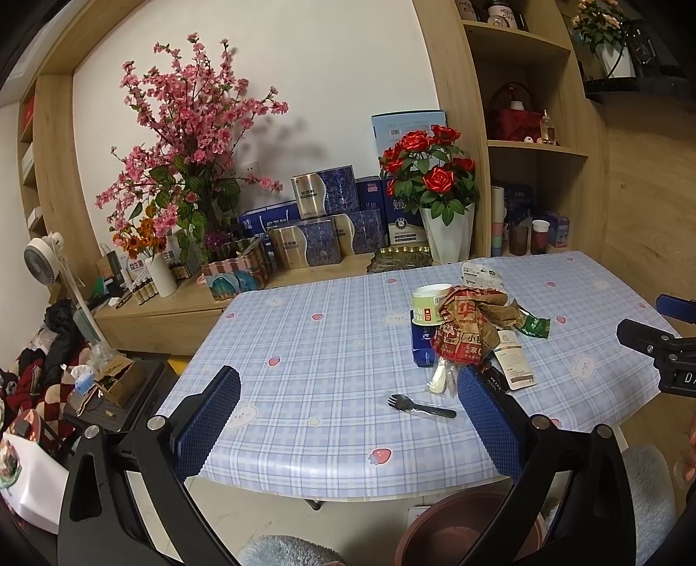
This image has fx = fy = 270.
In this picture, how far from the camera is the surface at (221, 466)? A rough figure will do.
around 315 mm

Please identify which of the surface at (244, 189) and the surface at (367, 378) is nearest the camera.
the surface at (367, 378)

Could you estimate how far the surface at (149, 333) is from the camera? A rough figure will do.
around 1002 mm

